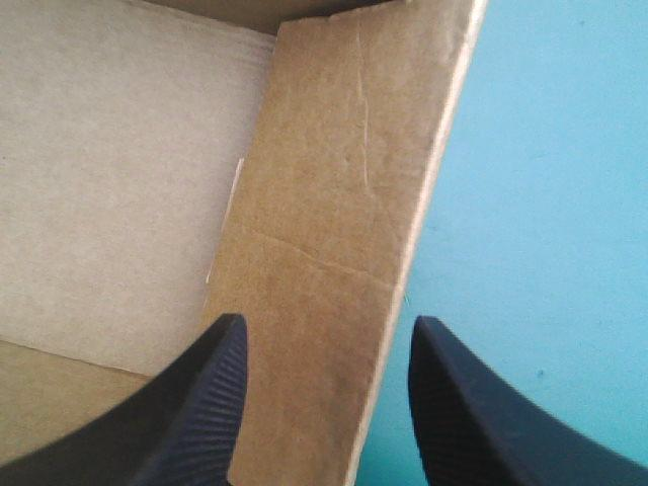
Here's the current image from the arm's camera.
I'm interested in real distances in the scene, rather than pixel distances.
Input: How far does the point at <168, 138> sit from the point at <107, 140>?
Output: It's about 2.9 cm.
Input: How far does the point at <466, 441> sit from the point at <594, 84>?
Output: It's about 20.7 cm.
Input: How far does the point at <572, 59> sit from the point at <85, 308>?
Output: It's about 25.8 cm.
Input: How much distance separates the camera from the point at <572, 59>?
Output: Depth: 23.2 cm.
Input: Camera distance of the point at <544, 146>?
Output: I'd say 23.4 cm.
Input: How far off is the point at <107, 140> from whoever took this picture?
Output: About 24.0 cm.
